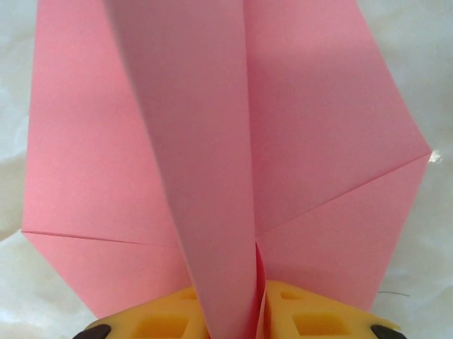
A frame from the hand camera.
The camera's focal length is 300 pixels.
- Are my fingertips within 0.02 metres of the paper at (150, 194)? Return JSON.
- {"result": false}
